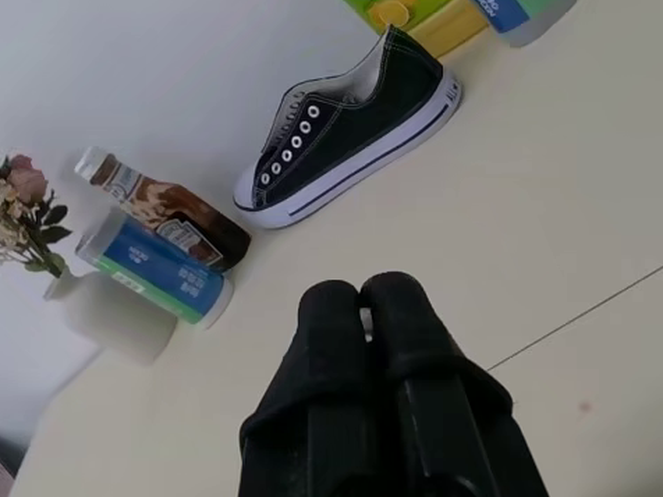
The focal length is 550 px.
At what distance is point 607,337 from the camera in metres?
0.232

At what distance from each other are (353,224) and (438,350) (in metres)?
0.379

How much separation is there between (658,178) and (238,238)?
1.350 ft

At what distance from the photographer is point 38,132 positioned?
1.941 ft

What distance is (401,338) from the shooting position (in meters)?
0.074

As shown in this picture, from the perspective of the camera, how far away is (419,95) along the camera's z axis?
0.421 meters

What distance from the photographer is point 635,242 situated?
0.248 meters

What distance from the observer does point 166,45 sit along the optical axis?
1.802 feet

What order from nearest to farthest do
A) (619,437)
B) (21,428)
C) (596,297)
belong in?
1. (619,437)
2. (596,297)
3. (21,428)

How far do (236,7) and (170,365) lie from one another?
0.366 metres

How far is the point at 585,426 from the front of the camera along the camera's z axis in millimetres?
217

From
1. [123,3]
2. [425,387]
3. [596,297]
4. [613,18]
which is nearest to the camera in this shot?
[425,387]

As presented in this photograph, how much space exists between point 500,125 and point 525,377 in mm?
191

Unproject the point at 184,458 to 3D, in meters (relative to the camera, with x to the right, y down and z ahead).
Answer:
(-0.118, 0.170, 0.435)

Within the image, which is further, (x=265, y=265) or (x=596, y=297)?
(x=265, y=265)

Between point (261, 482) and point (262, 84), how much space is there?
554 millimetres

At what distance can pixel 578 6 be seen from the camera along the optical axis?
1.276 ft

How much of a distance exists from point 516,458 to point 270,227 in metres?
0.496

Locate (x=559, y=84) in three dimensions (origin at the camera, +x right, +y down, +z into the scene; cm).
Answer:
(14.3, -10.3, 35.5)

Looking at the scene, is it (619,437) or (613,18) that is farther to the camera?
(613,18)

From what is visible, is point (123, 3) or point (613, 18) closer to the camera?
point (613, 18)

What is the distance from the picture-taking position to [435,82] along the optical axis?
0.419m

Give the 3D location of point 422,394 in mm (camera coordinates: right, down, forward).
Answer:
(11, 17, 64)
